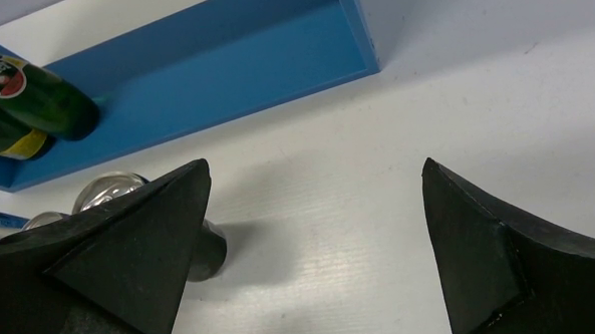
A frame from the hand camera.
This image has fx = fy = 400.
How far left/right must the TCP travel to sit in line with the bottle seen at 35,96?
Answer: 32.3 centimetres to the left.
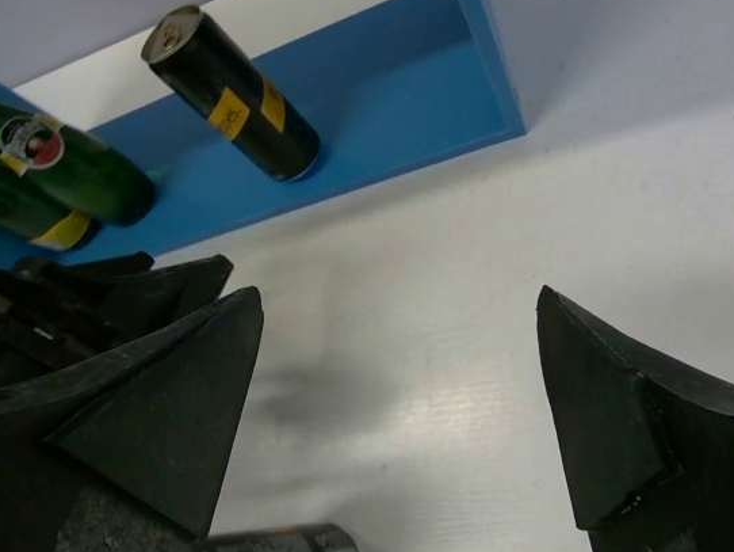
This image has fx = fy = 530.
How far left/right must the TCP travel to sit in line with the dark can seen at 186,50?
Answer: 14.7 centimetres to the left.
